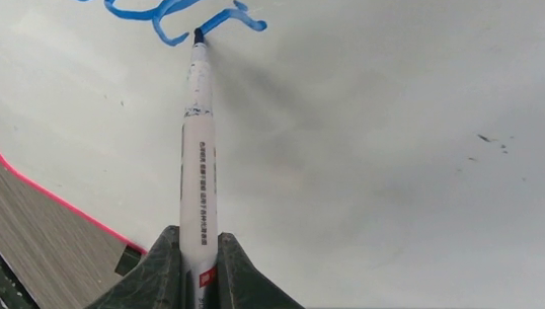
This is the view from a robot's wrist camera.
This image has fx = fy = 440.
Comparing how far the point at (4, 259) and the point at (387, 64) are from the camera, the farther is the point at (4, 259).
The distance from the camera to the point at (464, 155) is 150 millimeters.
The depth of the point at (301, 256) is 233 millimeters.
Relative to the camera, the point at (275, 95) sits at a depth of 159 millimeters.
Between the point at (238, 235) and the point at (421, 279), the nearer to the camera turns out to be the point at (421, 279).
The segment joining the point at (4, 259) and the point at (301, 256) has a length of 249 millimeters.
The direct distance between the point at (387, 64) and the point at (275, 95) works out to 41 millimeters.
